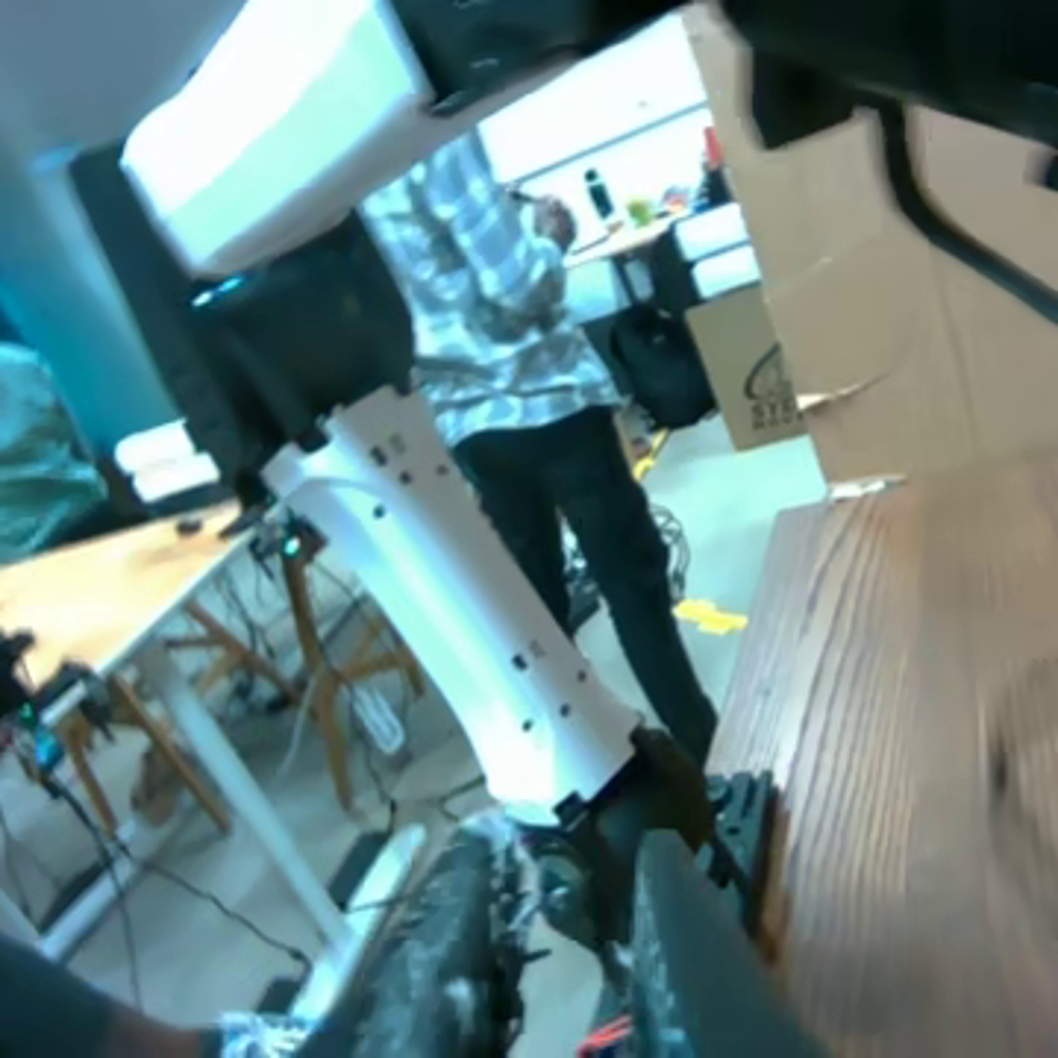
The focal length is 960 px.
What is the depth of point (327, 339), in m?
0.372
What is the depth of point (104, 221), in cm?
34.5
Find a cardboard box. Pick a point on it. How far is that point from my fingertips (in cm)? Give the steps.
Where the fingertips would meet: at (589, 874), depth ~ 9.5 cm
Cardboard box: at (733, 333), depth ~ 330.8 cm
Ahead = object depth - fingertip depth = 330.8 - 9.5 = 321.3 cm
Right of the fingertips ~ 49.0 cm
Down from the fingertips ~ -69.4 cm
Distance = sqrt(ahead**2 + right**2 + down**2) = sqrt(321.3**2 + 49.0**2 + (-69.4)**2) = 332.3 cm
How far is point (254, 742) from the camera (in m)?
2.537
